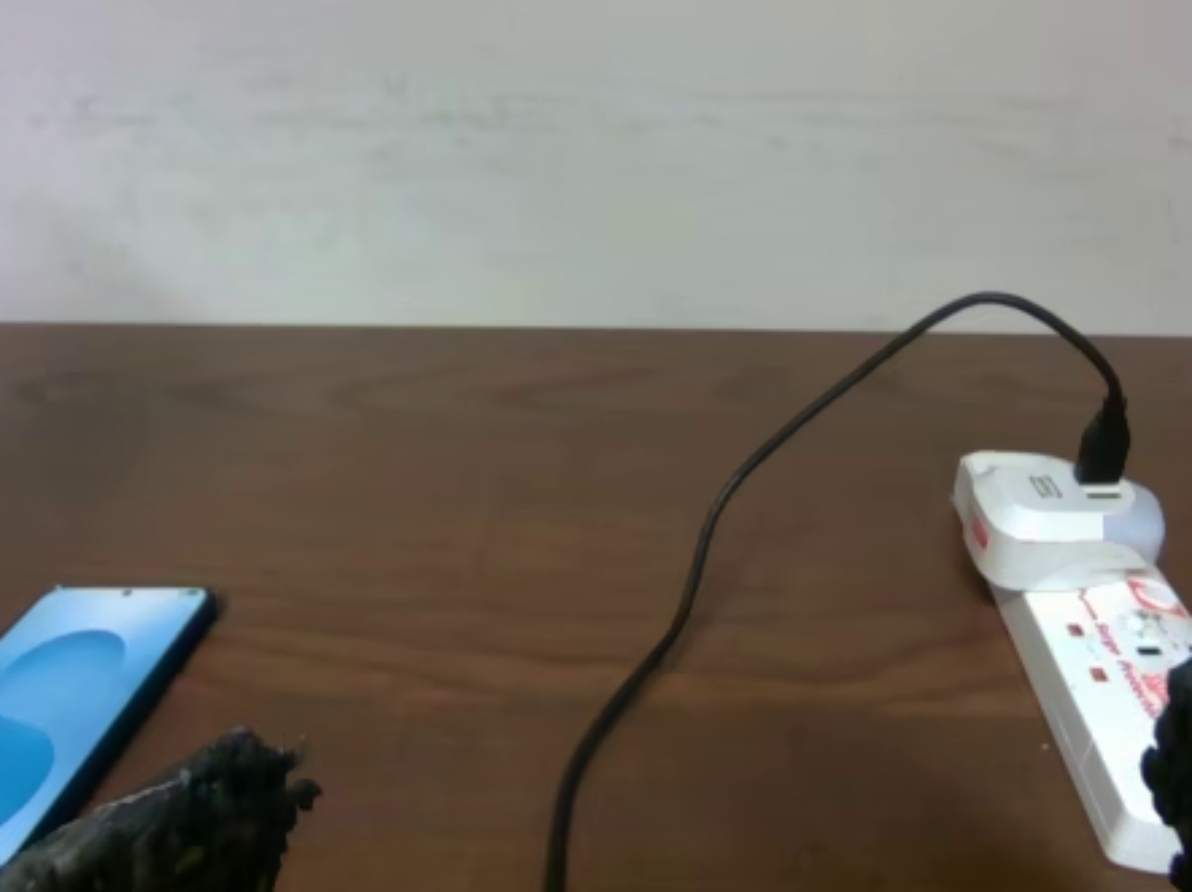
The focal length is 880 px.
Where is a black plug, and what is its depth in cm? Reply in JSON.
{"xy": [1104, 451], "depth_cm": 33.4}
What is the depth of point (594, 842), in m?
0.273
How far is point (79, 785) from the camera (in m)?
0.282
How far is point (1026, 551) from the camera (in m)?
0.329
